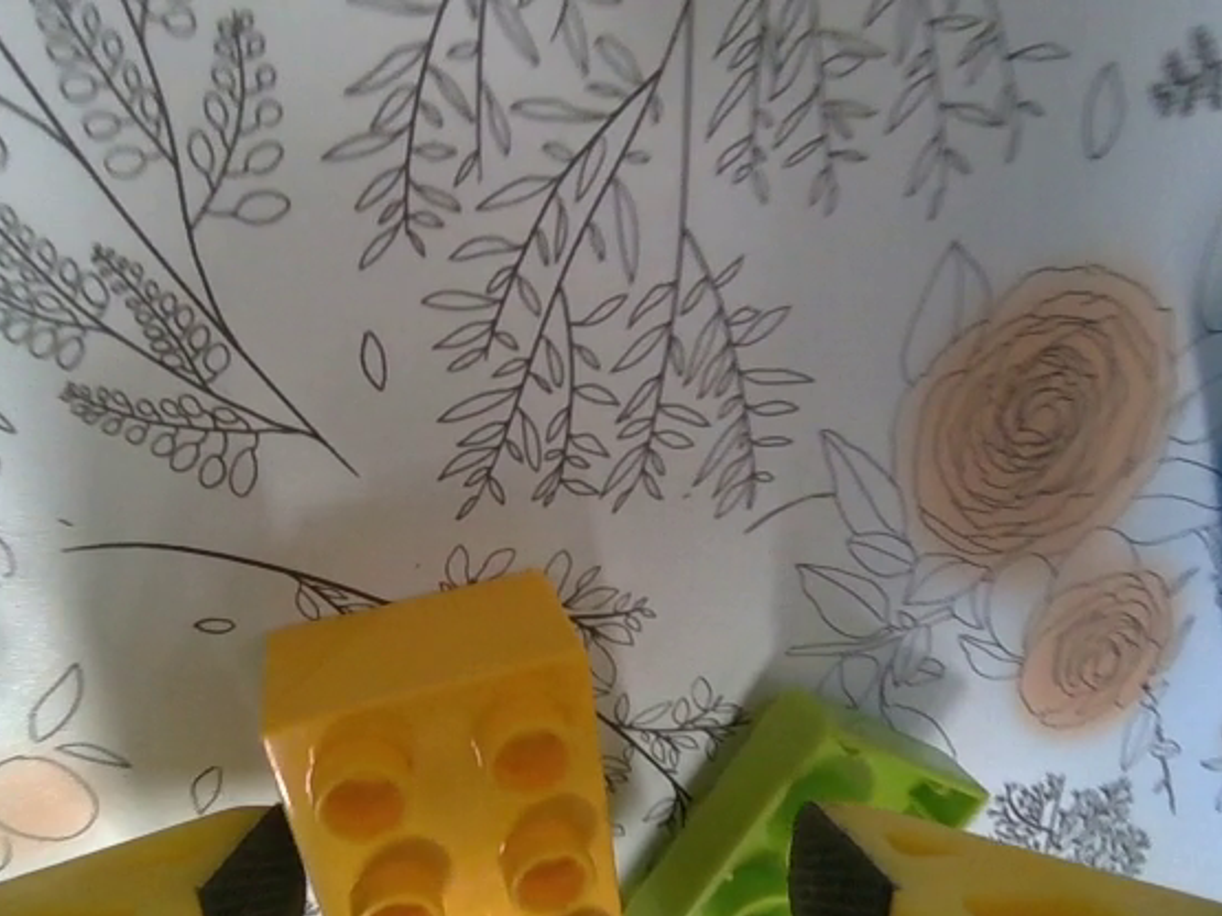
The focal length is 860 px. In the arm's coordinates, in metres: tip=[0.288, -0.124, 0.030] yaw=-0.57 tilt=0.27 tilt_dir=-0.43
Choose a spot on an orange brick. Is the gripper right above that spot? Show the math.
Orange brick: at (445, 804)
Going straight down, the gripper lands at: (545, 843)
Error right in the picture ≈ -0.011 m
Error up in the picture ≈ 0.012 m
Picture right, in the arm's axes = (cos(yaw), sin(yaw)) = (cos(-0.57), sin(-0.57)) = (0.842, -0.540)
Picture up, in the arm's axes = (-sin(yaw), cos(yaw)) = (0.540, 0.842)
Move = error right · picture right + error up · picture up = -0.011 · (0.842, -0.540) + 0.012 · (0.540, 0.842) = (-0.003, 0.016) m
Target = tip + move = (0.288, -0.124) + (-0.003, 0.016) = (0.285, -0.108) m
Length of the move = √((-0.003)² + 0.016²) = 0.016 m
Lined up (within 0.02 m)? 0.016 < 0.02, so yes
